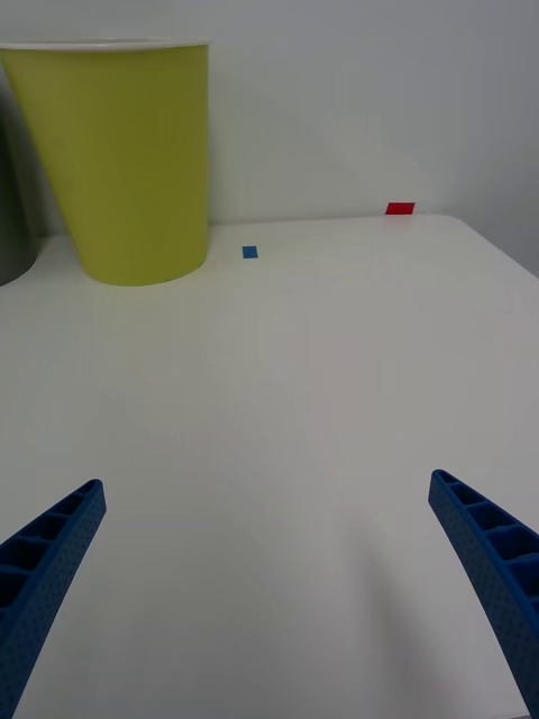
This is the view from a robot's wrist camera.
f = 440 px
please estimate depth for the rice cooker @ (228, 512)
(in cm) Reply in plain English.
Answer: No rice cooker in view, so I can't say.
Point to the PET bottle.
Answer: I can't find the PET bottle in this picture.
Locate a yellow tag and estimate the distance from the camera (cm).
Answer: I can't tell, because I don't see any yellow tag.
